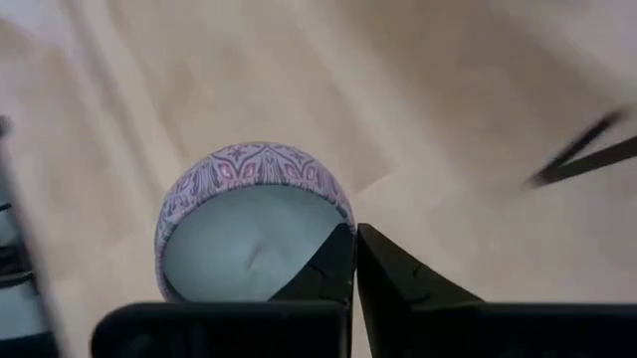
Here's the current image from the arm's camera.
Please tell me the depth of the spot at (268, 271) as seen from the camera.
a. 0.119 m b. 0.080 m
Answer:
a
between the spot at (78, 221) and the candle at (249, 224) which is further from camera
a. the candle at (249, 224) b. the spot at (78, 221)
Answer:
b
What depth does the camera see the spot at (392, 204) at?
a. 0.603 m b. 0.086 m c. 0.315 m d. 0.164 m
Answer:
c
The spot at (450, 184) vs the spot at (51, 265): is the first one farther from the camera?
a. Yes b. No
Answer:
b
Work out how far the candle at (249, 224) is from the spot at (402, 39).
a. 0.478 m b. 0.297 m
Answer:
b
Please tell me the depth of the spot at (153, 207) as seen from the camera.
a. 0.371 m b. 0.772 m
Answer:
a
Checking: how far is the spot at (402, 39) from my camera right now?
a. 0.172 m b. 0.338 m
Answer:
b
